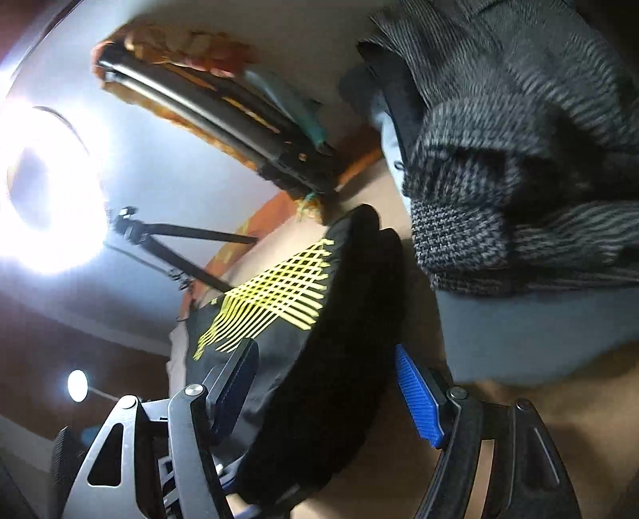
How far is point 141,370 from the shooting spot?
46.34 inches

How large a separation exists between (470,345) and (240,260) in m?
0.34

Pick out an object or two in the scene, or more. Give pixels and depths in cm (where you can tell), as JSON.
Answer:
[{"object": "ring light", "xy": [48, 188]}, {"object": "black pants", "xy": [340, 319]}, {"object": "grey checked garment", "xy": [519, 160], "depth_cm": 3.9}]

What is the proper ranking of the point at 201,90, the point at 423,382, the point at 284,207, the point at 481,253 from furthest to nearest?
the point at 284,207 > the point at 201,90 > the point at 423,382 > the point at 481,253

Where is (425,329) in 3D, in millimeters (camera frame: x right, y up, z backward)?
(64, -35, -138)

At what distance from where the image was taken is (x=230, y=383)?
0.08 meters

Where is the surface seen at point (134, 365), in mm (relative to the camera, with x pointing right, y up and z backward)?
(-1164, -585, -1152)

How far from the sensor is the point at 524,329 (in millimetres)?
60

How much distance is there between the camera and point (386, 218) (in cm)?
18.6

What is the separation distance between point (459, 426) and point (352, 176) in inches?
8.90

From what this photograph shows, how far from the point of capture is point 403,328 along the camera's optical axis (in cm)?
14.8

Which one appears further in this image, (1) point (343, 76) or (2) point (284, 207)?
(2) point (284, 207)

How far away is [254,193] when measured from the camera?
0.34 meters

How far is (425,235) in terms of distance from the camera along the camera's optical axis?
6.8 centimetres

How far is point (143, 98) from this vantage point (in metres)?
0.16

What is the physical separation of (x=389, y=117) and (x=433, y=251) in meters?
0.14

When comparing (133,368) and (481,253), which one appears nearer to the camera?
(481,253)

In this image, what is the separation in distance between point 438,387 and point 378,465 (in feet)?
0.30
